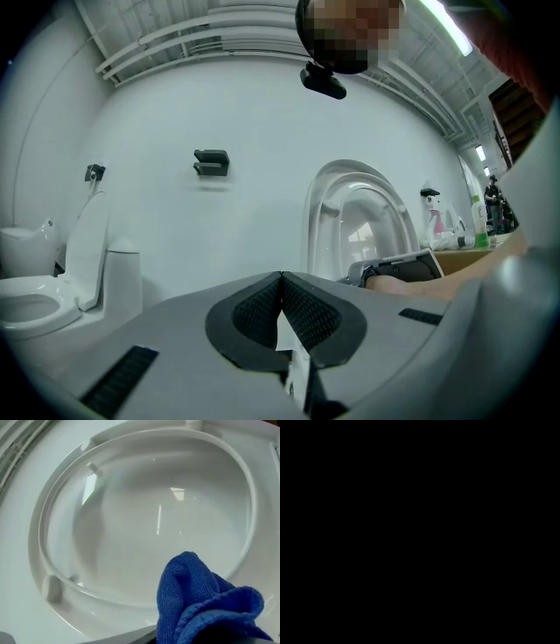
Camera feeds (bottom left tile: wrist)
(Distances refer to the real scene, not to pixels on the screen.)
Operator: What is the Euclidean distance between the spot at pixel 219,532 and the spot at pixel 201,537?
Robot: I get 3.0 centimeters.
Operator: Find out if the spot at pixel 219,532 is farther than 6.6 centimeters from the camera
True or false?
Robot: True.
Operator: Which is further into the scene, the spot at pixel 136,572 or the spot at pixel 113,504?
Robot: The spot at pixel 113,504 is farther.
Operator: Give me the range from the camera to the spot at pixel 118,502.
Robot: 25.2 centimeters.
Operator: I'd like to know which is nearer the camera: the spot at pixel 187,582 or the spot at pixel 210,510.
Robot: The spot at pixel 187,582 is nearer the lens.
